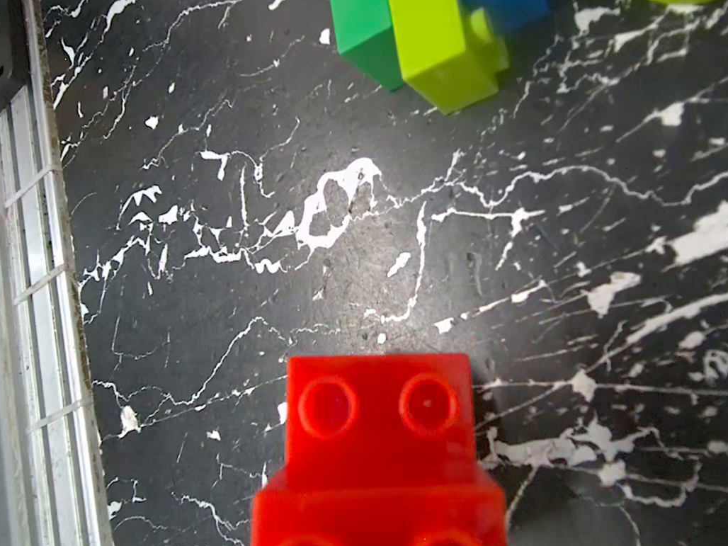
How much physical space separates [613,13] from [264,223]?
0.463ft

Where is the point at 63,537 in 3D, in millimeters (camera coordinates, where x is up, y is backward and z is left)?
(-135, -273, 165)

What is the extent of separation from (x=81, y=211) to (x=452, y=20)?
9.53 inches

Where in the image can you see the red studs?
(378, 490)

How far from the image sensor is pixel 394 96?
0.169 meters

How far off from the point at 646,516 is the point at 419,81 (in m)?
0.125

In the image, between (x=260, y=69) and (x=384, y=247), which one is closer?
(x=384, y=247)

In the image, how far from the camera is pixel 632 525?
0.409 ft

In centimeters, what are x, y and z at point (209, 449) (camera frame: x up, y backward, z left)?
(-7.2, -21.4, 6.7)

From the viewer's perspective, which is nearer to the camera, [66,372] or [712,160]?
[712,160]

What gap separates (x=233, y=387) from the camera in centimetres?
20.7

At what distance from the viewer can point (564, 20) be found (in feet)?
0.452

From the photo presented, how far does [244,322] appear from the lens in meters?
0.205

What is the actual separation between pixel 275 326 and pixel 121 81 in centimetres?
16.4

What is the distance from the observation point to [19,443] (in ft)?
0.971

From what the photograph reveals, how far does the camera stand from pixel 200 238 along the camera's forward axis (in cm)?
22.3

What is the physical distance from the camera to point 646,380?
0.407 feet

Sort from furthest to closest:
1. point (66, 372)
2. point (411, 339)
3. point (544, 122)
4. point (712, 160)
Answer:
1. point (66, 372)
2. point (411, 339)
3. point (544, 122)
4. point (712, 160)
